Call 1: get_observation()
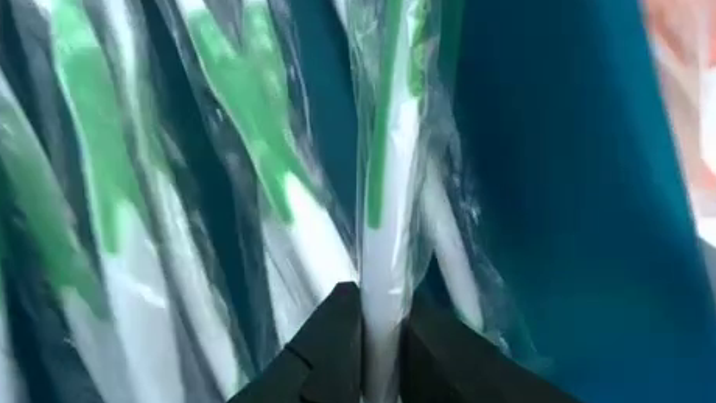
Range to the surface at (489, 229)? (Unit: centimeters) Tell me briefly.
Its depth is about 15.0 cm.
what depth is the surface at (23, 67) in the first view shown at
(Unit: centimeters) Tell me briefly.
Its depth is about 11.1 cm.
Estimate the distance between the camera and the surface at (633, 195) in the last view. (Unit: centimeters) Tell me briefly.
12.4 cm from the camera.
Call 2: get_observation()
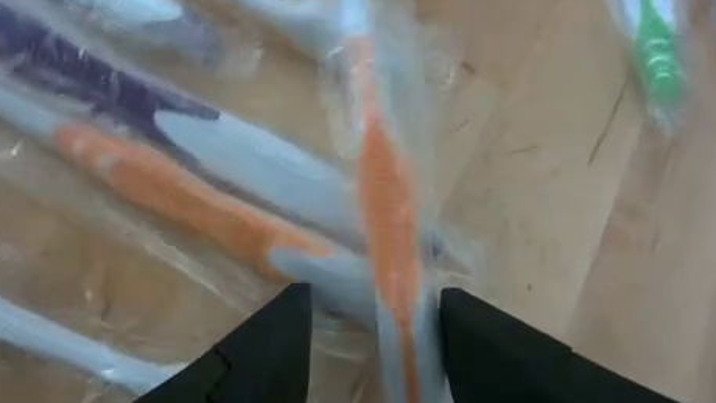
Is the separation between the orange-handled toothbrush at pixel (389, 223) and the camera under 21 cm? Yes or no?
Yes
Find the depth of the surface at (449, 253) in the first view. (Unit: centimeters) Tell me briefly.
14.5 cm or so.
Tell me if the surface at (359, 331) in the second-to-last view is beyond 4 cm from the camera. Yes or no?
Yes
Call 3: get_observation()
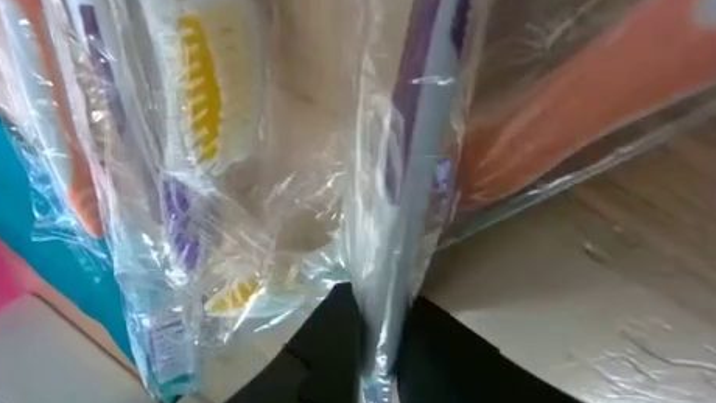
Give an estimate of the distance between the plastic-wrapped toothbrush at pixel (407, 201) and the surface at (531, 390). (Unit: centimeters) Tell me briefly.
About 3.3 cm, straight-line.
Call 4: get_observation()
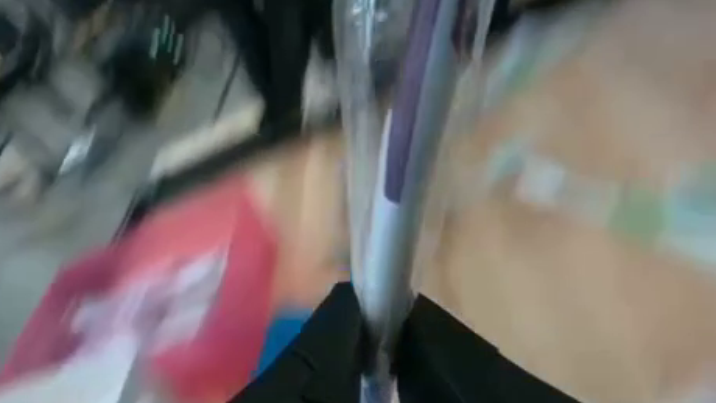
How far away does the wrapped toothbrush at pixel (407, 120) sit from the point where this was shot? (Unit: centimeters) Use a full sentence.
The camera is 7.9 cm from the wrapped toothbrush at pixel (407, 120).
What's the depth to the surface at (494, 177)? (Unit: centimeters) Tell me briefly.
41.8 cm, roughly.
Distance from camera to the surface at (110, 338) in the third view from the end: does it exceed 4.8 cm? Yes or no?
Yes
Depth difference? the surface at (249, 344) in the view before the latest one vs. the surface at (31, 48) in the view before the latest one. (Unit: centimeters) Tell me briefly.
My estimate is 4.3 cm.
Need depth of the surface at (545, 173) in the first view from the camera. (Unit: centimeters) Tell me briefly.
Depth: 13.6 cm.
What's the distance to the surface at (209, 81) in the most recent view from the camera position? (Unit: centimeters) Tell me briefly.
Estimated at 421.1 cm.
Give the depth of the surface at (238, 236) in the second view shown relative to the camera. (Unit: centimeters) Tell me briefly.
About 10.6 cm from the camera.
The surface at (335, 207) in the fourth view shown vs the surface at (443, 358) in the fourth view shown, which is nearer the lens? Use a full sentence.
I'd say the surface at (443, 358) in the fourth view shown.
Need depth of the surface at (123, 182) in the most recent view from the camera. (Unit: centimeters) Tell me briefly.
The depth is 348.4 cm.
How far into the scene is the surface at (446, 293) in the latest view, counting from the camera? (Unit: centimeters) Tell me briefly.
Estimated at 35.3 cm.
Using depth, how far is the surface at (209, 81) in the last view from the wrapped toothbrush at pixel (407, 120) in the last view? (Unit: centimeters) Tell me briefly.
~443.3 cm
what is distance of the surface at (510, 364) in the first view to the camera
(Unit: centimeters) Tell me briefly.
Looks like 7.2 cm.
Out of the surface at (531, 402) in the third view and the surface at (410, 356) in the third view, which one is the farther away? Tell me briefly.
I think the surface at (410, 356) in the third view.
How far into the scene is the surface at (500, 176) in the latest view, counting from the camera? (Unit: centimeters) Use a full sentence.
The surface at (500, 176) in the latest view sits about 41.6 cm away.
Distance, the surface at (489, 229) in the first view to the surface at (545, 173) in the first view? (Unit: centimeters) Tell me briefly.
That's roughly 2.3 cm.
